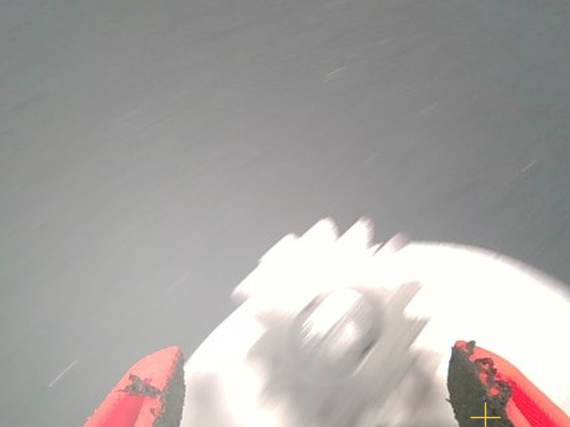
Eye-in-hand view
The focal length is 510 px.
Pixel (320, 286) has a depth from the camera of five inches.
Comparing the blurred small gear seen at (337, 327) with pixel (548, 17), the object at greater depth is pixel (548, 17).
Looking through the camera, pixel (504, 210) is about six inches away.
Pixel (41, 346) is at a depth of five inches.
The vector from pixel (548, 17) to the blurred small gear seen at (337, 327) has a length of four inches.
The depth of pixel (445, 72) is six inches.
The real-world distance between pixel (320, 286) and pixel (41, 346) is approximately three inches.
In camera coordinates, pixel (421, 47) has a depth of six inches.
